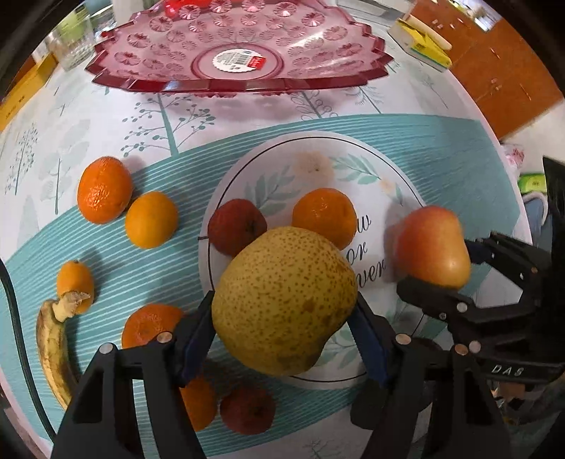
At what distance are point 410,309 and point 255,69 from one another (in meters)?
0.267

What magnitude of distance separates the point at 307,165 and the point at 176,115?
0.119 metres

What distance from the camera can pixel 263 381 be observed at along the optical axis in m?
0.123

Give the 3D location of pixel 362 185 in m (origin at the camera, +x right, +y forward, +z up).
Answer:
(0.066, 0.164, 0.043)

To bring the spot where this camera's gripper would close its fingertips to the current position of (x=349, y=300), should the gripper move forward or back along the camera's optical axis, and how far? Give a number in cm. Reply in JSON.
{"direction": "back", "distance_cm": 4.6}

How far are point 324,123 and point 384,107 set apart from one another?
9.6 centimetres

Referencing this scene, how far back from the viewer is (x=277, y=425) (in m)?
0.116

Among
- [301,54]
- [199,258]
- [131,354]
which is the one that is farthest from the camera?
[301,54]

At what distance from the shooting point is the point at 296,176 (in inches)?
6.07

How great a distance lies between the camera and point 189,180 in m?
0.139

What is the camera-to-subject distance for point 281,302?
0.074 meters

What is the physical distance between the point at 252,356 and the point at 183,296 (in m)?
0.071

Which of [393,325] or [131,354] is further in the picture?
[393,325]

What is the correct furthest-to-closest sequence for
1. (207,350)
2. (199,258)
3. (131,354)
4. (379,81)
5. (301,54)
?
(379,81)
(301,54)
(199,258)
(207,350)
(131,354)

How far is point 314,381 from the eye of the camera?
12.8 centimetres

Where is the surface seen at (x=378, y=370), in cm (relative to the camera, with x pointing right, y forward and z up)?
(3.6, 6.5, -4.9)

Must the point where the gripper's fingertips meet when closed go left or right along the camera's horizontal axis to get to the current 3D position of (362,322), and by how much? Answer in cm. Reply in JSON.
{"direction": "right", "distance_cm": 3.7}

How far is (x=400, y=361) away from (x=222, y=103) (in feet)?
0.691

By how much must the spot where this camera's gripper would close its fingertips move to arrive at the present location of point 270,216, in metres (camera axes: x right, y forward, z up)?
(-0.007, 0.014, 0.050)

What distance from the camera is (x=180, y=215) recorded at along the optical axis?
134 millimetres

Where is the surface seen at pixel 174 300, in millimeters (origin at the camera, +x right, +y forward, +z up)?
(-67, 123, -39)

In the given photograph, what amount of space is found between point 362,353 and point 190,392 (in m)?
0.091

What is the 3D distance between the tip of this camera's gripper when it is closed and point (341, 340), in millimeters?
57

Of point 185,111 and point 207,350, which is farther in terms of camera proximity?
point 185,111

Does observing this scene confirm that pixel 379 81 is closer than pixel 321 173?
No

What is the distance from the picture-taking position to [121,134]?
13.5 centimetres

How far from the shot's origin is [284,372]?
80 millimetres
